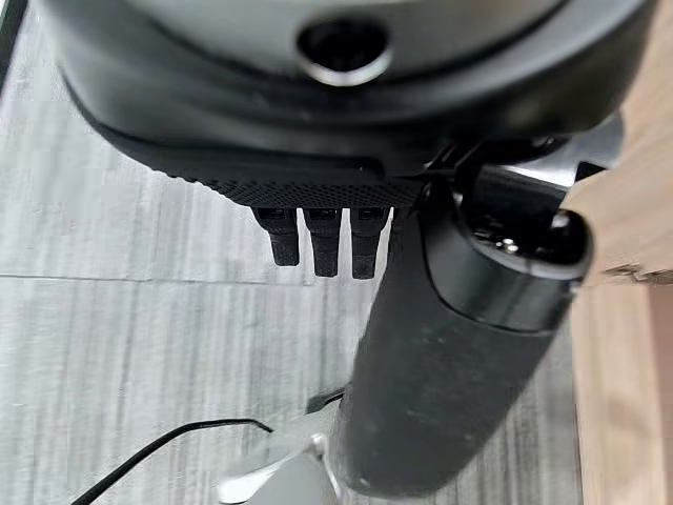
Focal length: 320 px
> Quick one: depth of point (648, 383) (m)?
0.495 m
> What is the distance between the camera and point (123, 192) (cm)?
56.3 cm
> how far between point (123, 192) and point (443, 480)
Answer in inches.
26.3 in
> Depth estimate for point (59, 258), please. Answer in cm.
53.1 cm
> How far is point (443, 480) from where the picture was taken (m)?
0.081 m
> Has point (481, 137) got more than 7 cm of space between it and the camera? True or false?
false
